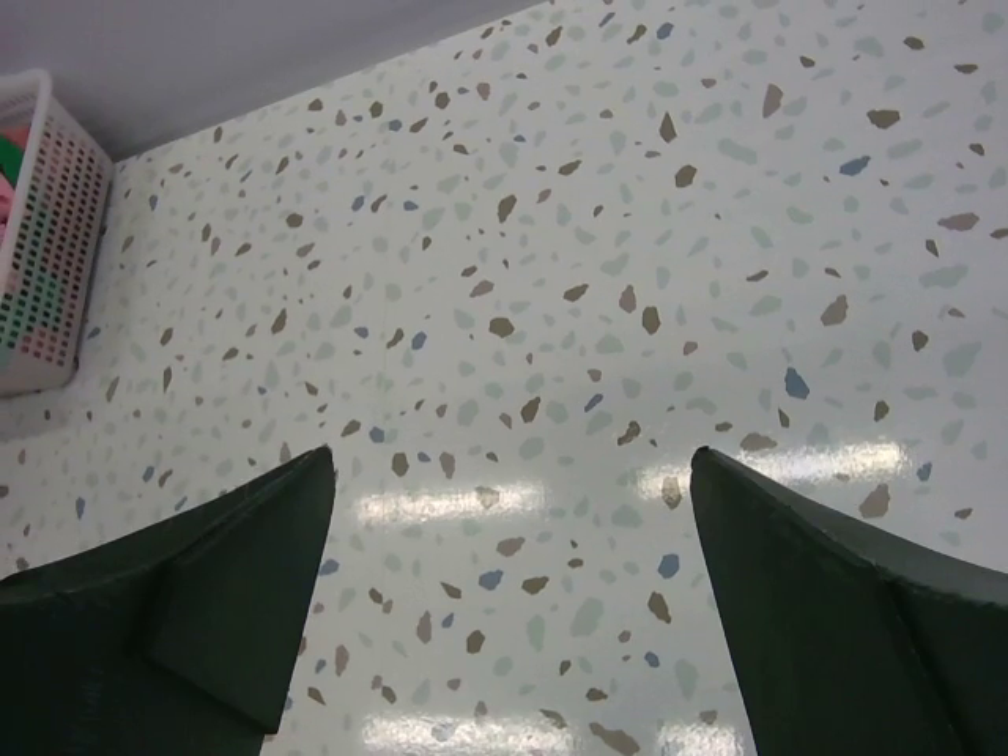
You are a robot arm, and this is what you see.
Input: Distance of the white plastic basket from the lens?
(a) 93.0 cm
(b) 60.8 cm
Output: (b) 60.8 cm
